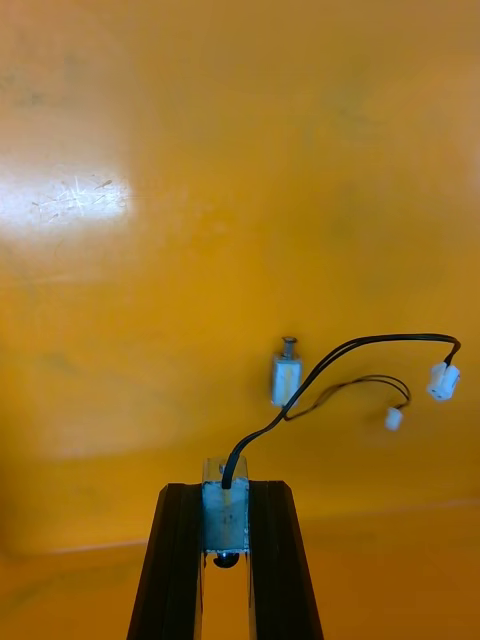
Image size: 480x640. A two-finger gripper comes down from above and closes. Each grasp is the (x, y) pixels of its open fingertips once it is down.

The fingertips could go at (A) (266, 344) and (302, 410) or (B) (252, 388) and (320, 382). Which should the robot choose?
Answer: B

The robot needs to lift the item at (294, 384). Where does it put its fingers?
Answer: [[244, 385], [325, 371]]

